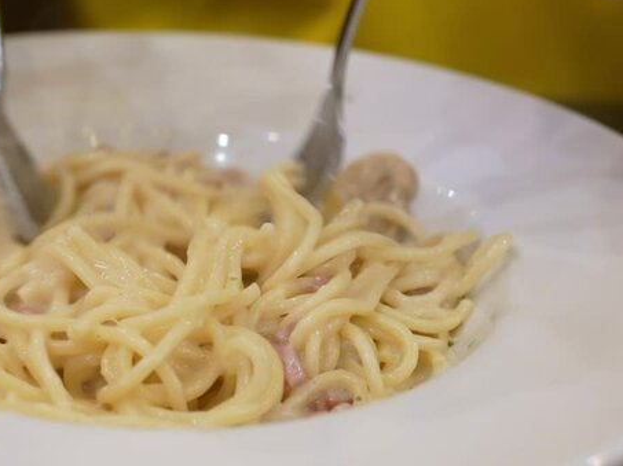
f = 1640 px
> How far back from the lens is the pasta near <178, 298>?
41.5 cm
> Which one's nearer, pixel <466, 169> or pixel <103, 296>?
pixel <103, 296>
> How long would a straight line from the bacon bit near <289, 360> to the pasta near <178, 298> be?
3.2 cm
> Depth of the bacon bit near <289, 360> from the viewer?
40.8 cm
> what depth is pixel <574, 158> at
46.9 cm
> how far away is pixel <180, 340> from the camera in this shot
40.3 cm
